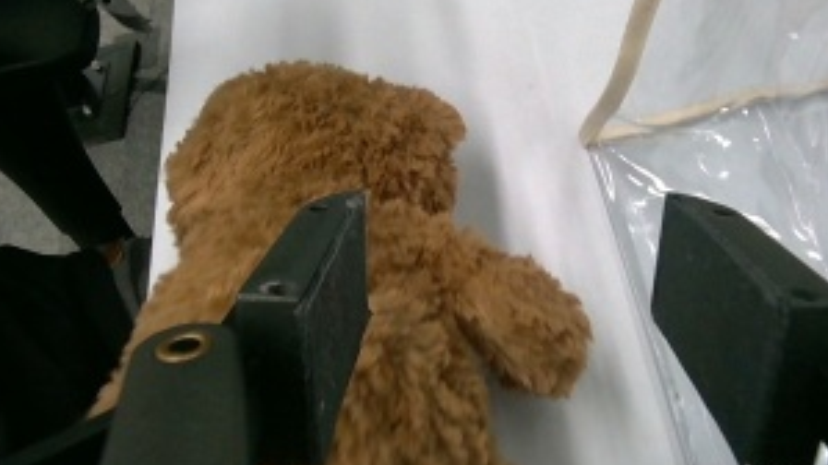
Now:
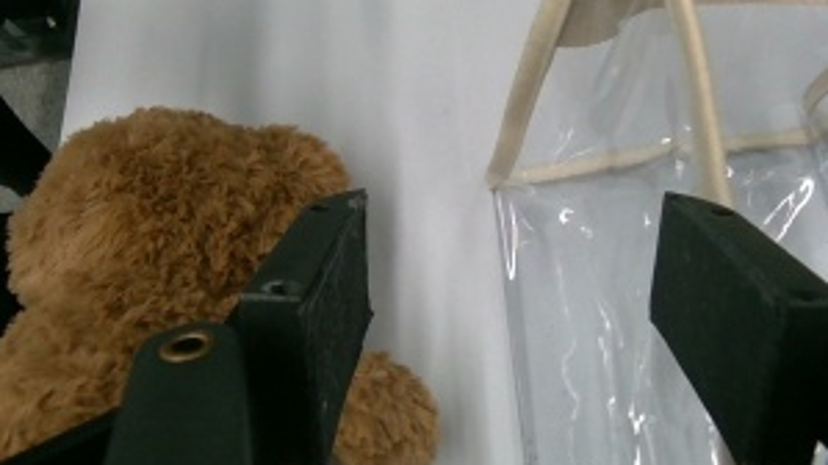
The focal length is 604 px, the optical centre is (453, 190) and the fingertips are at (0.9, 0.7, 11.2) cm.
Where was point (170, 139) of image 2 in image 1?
[318, 73]
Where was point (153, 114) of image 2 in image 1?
[294, 62]
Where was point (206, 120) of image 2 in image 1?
[339, 68]
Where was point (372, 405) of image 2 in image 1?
[534, 294]
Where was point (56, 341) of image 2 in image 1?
[244, 227]
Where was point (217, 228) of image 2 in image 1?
[371, 144]
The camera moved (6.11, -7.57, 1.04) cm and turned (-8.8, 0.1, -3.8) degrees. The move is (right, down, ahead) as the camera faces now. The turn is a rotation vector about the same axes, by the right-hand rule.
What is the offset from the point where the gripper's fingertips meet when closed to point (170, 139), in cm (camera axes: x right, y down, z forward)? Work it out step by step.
Match in image 1: (318, 73)
Lens distortion: small
Without the rotation = (318, 73) rotated by (8.8, -0.1, 3.8) degrees = (322, -36)
Disparity in y = -36 - 139 = -175 px
Pixels from centre = -36 - 190 = -226 px
Depth = (focal length · move down - pixels from centre · move ahead) / disparity = (604 · (-7.57) - (-226) · 1.04) / (-175) = (-4572.28 - (-235.04)) / (-175) = -4337.24 / (-175) = 24.8 cm
Right of the camera = (x - centre x) · depth / focal length = (170 - 453) · 24.8 / 604 = -11.6 cm
Down from the camera = (y - centre y) · depth / focal length = (139 - 190) · 24.8 / 604 = -2.1 cm
Offset = (right, down, depth) - fingertips = (-11.6, -2.1, 24.8) - (0.9, 0.7, 11.2) = (-12.5, -2.8, 13.6) cm
Between the fingers? no
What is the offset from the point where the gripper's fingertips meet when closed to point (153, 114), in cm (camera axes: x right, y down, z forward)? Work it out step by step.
Match in image 1: (294, 62)
Lens distortion: small
Without the rotation = (294, 62) rotated by (8.8, -0.1, 3.8) degrees = (298, -50)
Disparity in y = -50 - 114 = -164 px
Pixels from centre = -50 - 190 = -240 px
Depth = (focal length · move down - pixels from centre · move ahead) / disparity = (604 · (-7.57) - (-240) · 1.04) / (-164) = (-4572.28 - (-249.6)) / (-164) = -4322.68 / (-164) = 26.4 cm
Right of the camera = (x - centre x) · depth / focal length = (153 - 453) · 26.4 / 604 = -13.1 cm
Down from the camera = (y - centre y) · depth / focal length = (114 - 190) · 26.4 / 604 = -3.3 cm
Offset = (right, down, depth) - fingertips = (-13.1, -3.3, 26.4) - (0.9, 0.7, 11.2) = (-14.0, -4.0, 15.2) cm
Between the fingers? no
